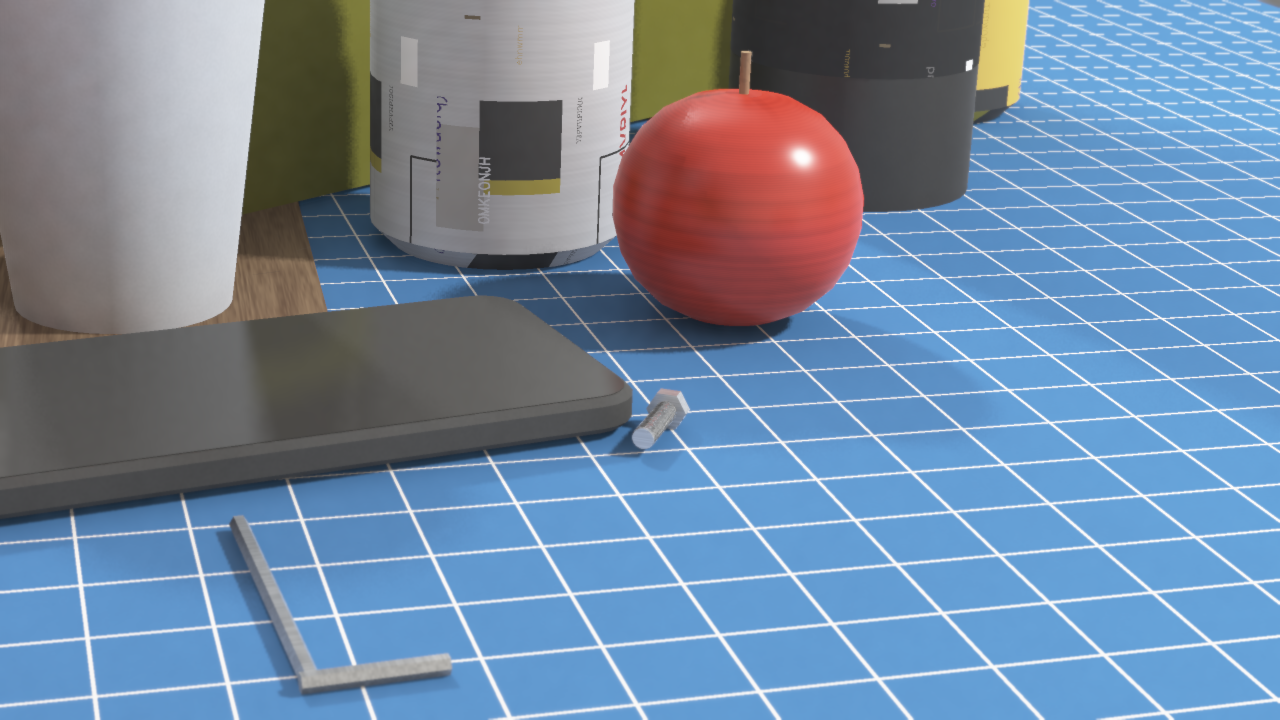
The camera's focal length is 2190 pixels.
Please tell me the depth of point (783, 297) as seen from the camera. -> 52 centimeters
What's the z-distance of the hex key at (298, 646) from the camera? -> 36 centimeters
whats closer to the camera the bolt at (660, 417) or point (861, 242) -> The bolt at (660, 417)
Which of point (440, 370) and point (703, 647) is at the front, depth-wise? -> Point (703, 647)
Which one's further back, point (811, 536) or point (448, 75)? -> Point (448, 75)
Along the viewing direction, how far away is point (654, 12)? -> 74 centimeters
